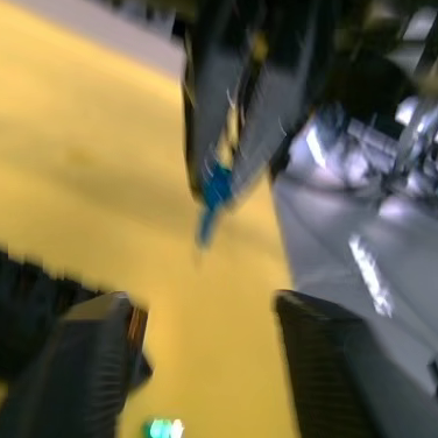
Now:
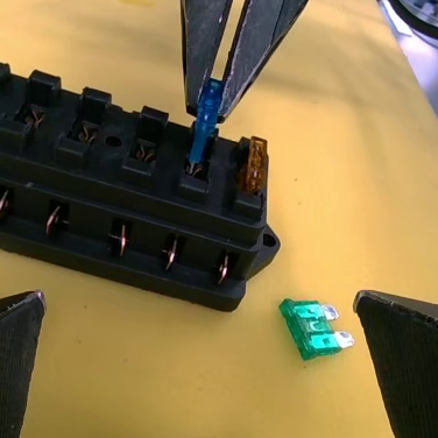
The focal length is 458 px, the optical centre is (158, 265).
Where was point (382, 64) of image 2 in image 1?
[264, 225]
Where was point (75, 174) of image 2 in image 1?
[10, 320]
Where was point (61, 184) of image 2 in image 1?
out of view
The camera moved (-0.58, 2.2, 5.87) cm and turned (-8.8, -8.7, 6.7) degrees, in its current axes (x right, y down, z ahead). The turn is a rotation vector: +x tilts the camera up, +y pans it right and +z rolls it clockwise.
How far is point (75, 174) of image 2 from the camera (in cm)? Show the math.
Same point in image 1: (10, 320)
Lens distortion: small
With the camera's turn undone = (10, 320) rotated by (8.8, 8.7, -6.7) degrees = (88, 261)
Disparity in y = 261 - 174 = 87 px
Pixels from centre = 261 - 265 = -4 px
Depth = (focal length × move down - pixels from centre × move ahead) / disparity = (458 × 2.2 - (-4) × 5.87) / 87 = (1007.6 - (-23.48)) / 87 = 1031.08 / 87 = 11.9 cm
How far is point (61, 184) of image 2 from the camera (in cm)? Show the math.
Same point in image 1: out of view, so can't triangulate
Depth by eye ≈ 12.0 cm
